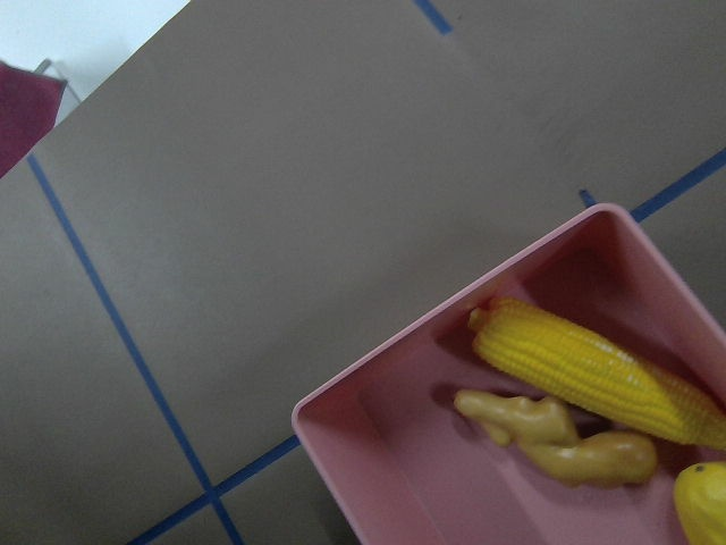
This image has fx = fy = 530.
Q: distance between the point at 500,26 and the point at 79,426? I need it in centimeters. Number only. 53
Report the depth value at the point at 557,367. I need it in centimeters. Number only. 35
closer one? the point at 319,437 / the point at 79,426 point at 319,437
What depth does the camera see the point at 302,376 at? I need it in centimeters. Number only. 45
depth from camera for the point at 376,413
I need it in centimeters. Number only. 43
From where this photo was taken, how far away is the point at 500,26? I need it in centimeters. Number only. 42
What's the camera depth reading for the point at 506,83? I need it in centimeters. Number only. 41
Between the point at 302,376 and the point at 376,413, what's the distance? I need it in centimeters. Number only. 7
